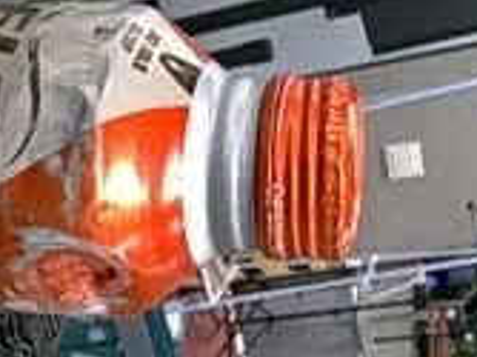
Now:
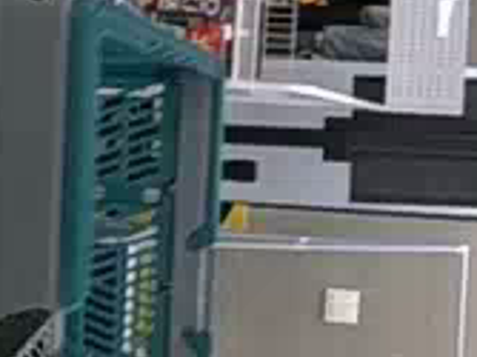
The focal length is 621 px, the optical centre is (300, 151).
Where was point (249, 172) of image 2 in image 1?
[265, 51]
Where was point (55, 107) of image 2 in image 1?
out of view
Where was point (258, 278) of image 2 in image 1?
hidden
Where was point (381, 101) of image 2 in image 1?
out of view
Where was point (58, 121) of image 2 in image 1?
out of view
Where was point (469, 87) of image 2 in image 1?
out of view
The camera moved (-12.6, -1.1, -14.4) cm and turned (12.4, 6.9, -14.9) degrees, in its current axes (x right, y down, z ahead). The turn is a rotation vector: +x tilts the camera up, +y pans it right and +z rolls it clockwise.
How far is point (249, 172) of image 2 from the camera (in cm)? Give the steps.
In image 1: (265, 51)
Lens distortion: small
Without the rotation = (265, 51) rotated by (-12.4, -6.9, 14.9) degrees = (200, 169)
Parallax in x = 200 - 249 = -49 px
Pixels from centre = 200 - 300 = -100 px
Depth = (focal length * move right - pixels from centre * move ahead) / parallax = (621 * (-12.6) - (-100) * (-14.4)) / (-49) = (-7824.6 - 1440) / (-49) = -9264.6 / (-49) = 189.1 cm
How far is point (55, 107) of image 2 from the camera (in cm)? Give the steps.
In image 1: out of view, so can't triangulate
Depth ≈ 29.1 cm
